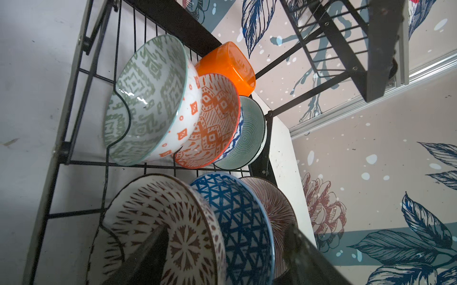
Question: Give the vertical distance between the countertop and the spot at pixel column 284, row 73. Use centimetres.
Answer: Roughly 10.6 cm

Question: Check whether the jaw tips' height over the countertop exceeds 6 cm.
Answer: Yep

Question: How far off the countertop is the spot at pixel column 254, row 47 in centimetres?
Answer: Roughly 7.5 cm

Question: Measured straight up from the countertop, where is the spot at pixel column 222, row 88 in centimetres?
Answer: Roughly 10.4 cm

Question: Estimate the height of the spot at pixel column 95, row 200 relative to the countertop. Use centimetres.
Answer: Roughly 0.0 cm

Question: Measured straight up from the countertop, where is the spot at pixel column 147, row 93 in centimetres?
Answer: Roughly 4.4 cm

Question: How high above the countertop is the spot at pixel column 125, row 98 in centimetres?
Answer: Roughly 2.2 cm

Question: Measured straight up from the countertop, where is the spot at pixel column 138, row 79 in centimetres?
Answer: Roughly 4.3 cm

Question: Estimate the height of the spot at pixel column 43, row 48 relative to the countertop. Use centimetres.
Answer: Roughly 0.0 cm

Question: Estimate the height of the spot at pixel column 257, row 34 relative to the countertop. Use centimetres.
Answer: Roughly 10.3 cm

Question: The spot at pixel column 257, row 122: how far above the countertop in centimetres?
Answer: Roughly 11.1 cm

